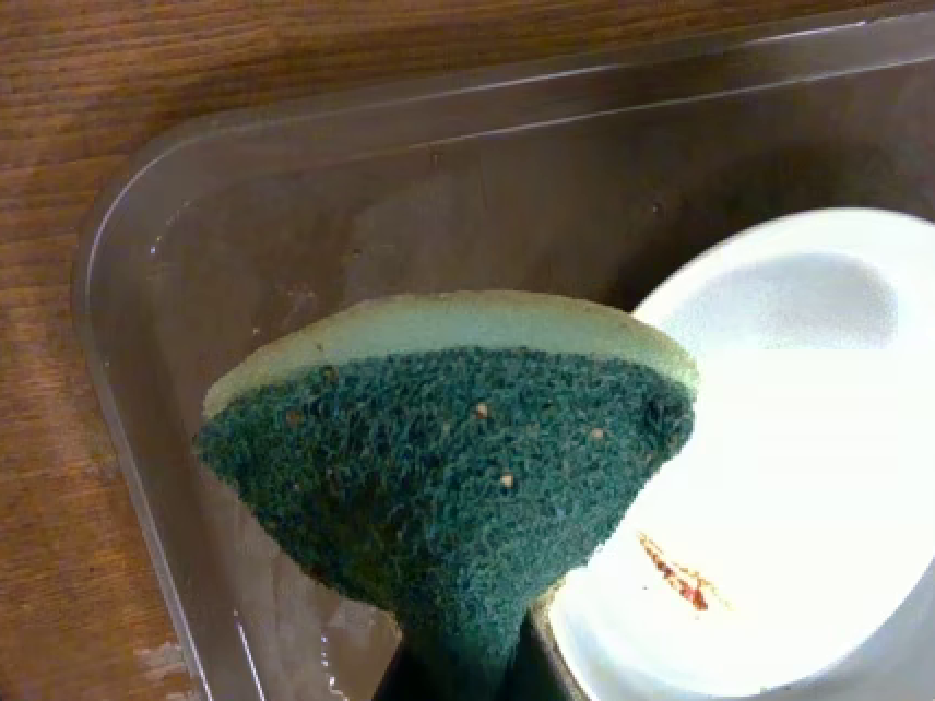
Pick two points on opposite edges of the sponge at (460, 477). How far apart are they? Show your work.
Physical size ~ 4.8 cm
Opposite edges: (334, 588), (639, 323)
Size in pixels = sqrt((639 - 334)**2 + (588 - 323)**2) = 404 px
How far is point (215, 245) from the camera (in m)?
0.195
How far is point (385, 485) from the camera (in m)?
0.077
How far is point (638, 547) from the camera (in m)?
0.240
